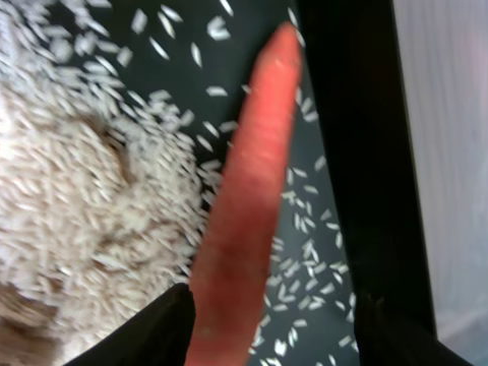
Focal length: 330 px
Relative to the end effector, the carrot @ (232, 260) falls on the left.
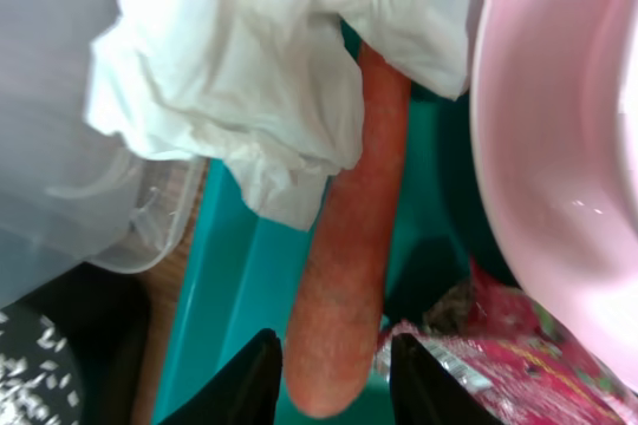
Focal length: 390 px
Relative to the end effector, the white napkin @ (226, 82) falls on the left.
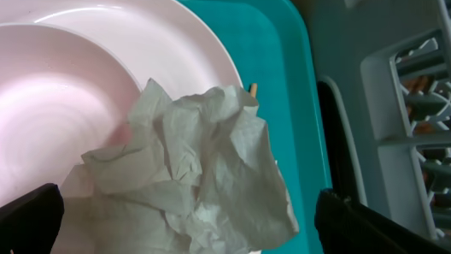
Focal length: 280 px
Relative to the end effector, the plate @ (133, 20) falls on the left.
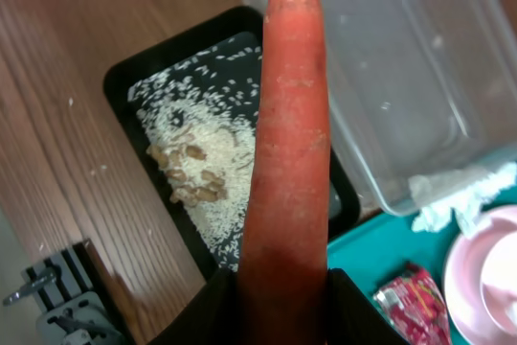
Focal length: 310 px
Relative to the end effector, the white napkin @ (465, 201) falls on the right.
